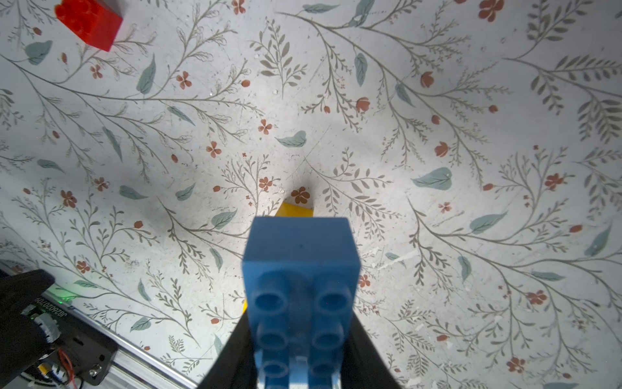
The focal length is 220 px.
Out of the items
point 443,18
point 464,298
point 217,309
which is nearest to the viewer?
point 443,18

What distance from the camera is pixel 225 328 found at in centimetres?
25.6

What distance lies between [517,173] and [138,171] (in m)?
0.36

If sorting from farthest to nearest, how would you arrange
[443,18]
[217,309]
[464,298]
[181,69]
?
[217,309]
[464,298]
[181,69]
[443,18]

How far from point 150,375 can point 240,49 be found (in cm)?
38.3

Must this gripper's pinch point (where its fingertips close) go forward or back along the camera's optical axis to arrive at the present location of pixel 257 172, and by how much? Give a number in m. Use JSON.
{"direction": "forward", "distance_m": 0.117}

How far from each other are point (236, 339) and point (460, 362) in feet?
0.93

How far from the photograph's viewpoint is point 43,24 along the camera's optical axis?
201 millimetres

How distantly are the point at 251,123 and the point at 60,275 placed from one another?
0.30m

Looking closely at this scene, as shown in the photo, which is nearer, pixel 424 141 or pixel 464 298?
pixel 424 141

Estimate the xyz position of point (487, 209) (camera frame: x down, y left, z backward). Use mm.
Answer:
(16, -170, -198)

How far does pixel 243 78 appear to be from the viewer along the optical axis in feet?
0.64

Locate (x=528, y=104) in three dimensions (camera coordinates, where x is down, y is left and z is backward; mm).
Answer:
(-65, -186, -177)

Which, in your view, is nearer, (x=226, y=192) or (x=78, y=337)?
(x=226, y=192)

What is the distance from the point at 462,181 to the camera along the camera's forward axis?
0.20 m

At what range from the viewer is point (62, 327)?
269mm

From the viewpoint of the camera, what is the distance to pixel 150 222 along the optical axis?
236 millimetres

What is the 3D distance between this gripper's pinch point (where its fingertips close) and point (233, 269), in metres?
0.16

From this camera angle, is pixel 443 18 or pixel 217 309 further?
pixel 217 309

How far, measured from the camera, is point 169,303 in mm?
257

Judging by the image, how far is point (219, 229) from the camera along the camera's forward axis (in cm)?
22.9

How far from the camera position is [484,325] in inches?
8.78

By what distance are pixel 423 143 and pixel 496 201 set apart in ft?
0.28

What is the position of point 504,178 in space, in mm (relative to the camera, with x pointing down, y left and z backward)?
(-10, -178, -191)

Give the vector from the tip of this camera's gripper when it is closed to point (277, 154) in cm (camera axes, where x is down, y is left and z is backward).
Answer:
(-8.2, 2.3, -11.1)

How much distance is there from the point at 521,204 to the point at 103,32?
392mm

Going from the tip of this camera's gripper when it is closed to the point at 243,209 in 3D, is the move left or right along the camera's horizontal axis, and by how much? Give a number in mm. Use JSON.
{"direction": "left", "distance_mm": 60}
